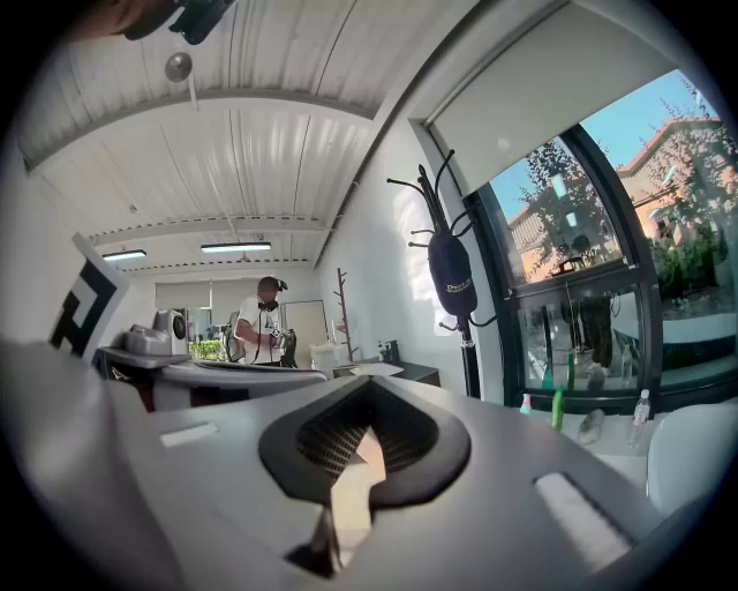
**Is pixel (290, 177) nearer the camera than the bag at (452, 278), or is it the reverse?**
bag at (452, 278)

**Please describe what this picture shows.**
A fisheye view shows a bright white room with a corrugated ceiling, a person in a white shirt standing in the background, a black coat rack, and a dark-framed window overlooking trees and buildings.

**I'd like to know which is nearer the camera: pixel (245, 263) or pixel (362, 142).**
pixel (362, 142)

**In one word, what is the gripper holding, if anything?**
Nothing.

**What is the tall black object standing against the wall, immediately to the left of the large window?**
A coat rack.

